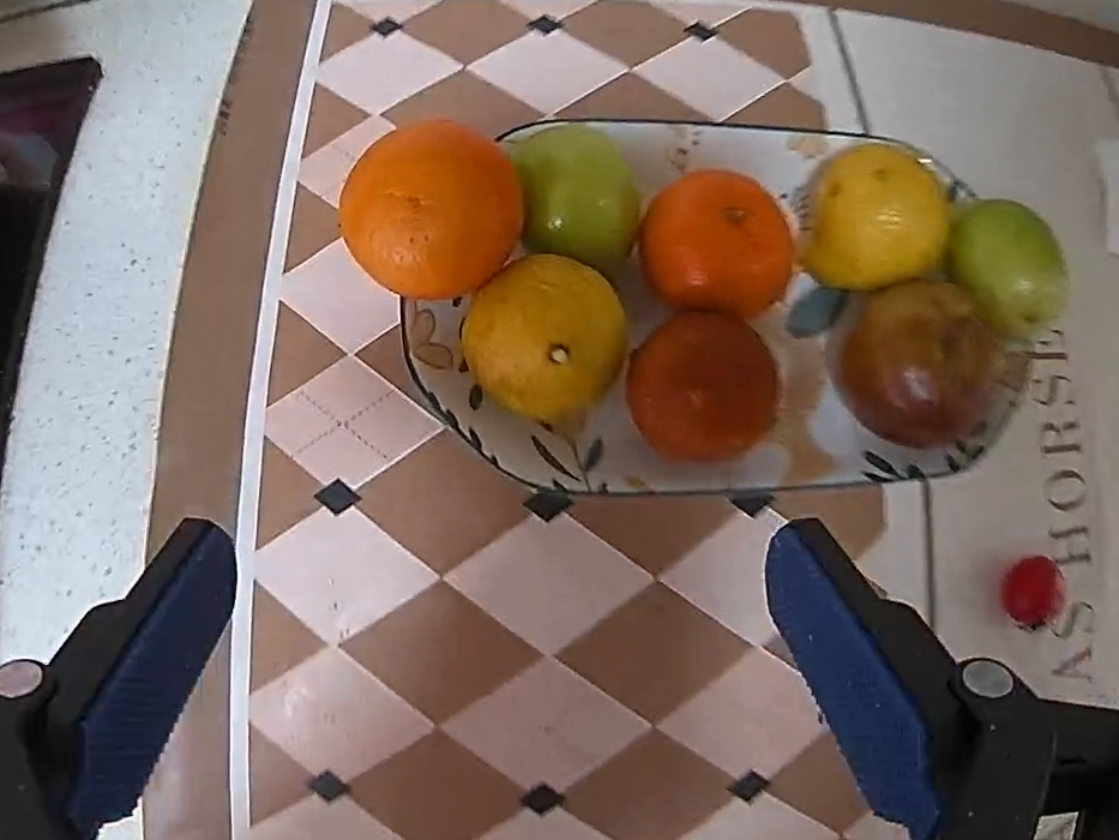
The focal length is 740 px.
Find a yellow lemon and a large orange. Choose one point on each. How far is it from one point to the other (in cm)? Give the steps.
Yellow lemon: at (541, 335), depth ~ 24.1 cm
Large orange: at (434, 201), depth ~ 24.1 cm
Gap across the image ~ 5.7 cm
Depth gap = 24.1 - 24.1 = 0.0 cm
Total distance = sqrt(gap across the image**2 + depth gap**2) = sqrt(5.7**2 + 0.0**2) = 5.7 cm
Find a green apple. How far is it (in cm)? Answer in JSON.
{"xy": [582, 195], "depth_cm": 26.8}
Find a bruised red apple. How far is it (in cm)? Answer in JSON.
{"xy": [921, 357], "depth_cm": 23.4}
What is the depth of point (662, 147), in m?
0.313
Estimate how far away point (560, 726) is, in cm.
25.4
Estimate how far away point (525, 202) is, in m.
0.271
